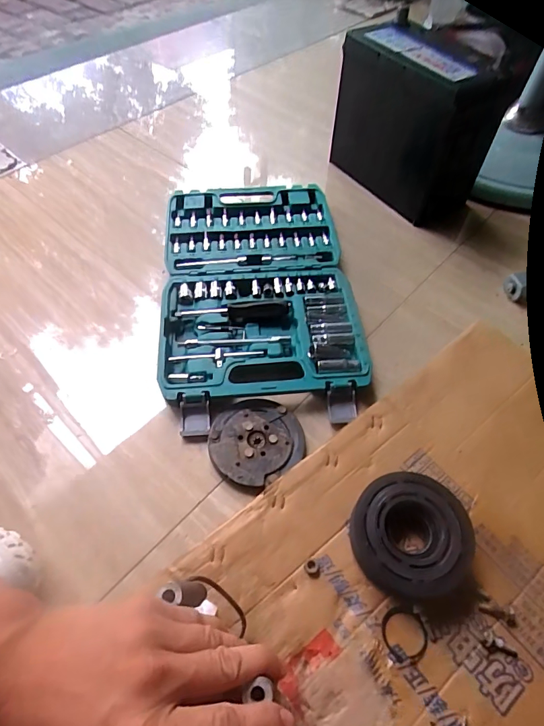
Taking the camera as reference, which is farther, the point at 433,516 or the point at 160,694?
the point at 433,516

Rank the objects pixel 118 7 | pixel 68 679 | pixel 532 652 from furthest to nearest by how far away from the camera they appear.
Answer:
pixel 118 7 → pixel 532 652 → pixel 68 679

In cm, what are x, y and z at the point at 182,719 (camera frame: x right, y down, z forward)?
(-4.6, 18.2, 22.0)

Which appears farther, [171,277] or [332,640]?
[171,277]

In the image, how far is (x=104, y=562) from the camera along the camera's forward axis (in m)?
0.408

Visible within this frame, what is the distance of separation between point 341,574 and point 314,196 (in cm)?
55.9

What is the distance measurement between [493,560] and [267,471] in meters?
0.223

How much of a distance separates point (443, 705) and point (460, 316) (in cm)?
42.8

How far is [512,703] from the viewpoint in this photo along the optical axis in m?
0.335

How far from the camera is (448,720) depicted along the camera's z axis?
0.329 meters

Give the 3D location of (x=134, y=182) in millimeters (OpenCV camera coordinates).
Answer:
(-242, -318, 763)

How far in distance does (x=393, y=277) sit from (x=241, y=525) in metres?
0.406

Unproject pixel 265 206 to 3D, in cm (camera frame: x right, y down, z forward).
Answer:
(-1.0, -24.2, 66.9)

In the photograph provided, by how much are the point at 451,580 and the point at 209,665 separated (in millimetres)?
216

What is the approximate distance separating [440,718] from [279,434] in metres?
0.267

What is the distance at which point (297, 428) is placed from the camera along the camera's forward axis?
47.9cm

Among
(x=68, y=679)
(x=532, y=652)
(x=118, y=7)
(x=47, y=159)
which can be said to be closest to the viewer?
(x=68, y=679)

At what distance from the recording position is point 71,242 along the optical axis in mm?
667

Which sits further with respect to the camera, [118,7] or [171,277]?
[118,7]

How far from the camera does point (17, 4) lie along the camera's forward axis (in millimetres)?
1479

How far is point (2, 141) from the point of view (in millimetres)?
792

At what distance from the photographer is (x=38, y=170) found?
0.760 m

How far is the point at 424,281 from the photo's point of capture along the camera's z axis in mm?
621
